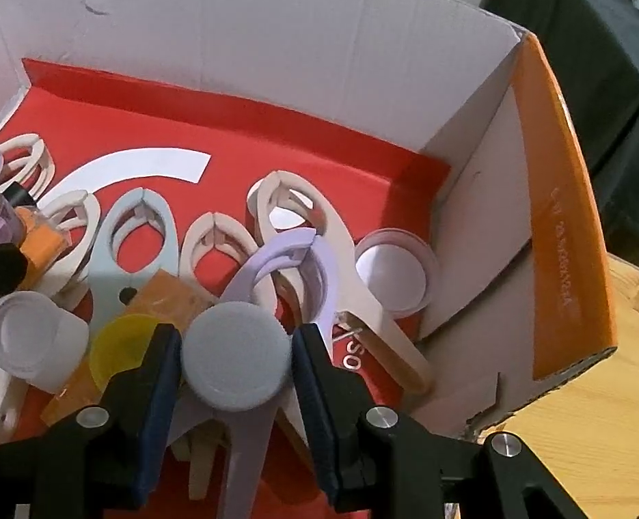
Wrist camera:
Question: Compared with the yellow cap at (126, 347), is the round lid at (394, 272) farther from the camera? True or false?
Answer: True.

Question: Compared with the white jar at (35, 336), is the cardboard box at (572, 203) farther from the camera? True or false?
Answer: False.

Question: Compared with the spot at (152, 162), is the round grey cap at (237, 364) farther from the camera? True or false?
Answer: False.

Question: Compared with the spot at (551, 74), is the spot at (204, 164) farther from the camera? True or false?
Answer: True.

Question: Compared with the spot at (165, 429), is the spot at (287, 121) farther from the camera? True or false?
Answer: True.

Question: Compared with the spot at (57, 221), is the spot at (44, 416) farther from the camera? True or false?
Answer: False.

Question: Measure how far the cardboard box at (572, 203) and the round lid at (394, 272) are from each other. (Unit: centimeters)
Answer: 10.7 centimeters.

